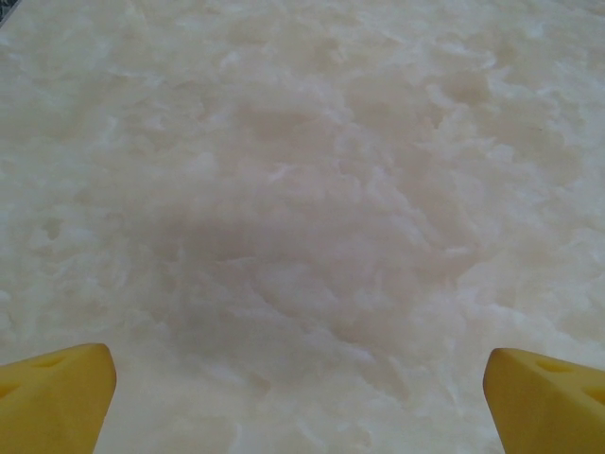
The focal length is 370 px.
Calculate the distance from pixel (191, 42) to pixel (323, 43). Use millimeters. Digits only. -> 102
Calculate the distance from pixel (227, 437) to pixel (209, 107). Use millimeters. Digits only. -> 202
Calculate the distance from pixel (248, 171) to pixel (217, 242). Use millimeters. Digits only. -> 51
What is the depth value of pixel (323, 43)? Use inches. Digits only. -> 11.3
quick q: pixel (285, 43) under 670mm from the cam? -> Yes.
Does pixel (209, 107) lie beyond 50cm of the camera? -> No.
